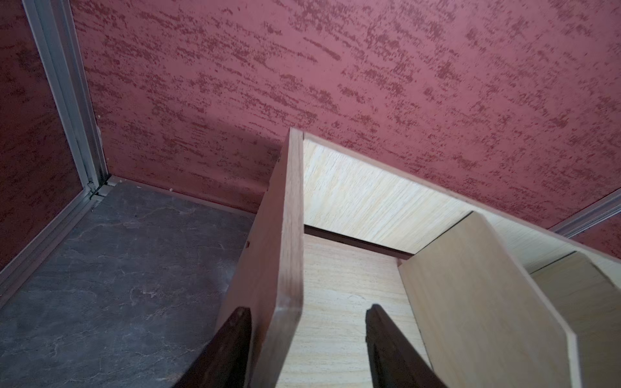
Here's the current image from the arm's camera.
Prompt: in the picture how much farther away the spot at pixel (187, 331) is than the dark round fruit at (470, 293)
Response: No dark round fruit in view

Prompt: Find the depth of the side panel at (282, 235).
Response: 9.6 centimetres

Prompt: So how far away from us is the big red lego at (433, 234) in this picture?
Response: Big red lego not visible

